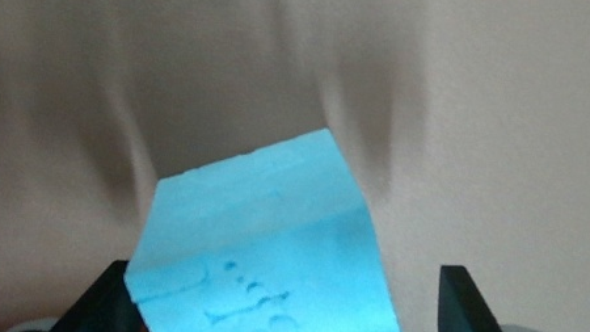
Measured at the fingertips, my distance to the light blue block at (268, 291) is 46 millimeters.
